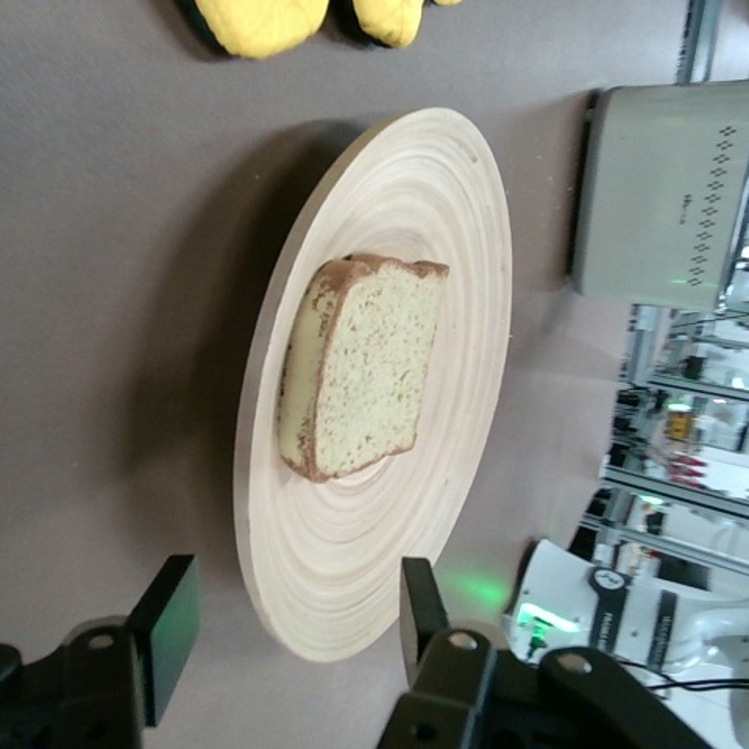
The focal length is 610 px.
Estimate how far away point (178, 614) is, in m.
0.142
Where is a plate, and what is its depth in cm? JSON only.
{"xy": [412, 194], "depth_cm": 32.0}
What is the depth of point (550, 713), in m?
0.102
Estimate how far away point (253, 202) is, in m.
0.260
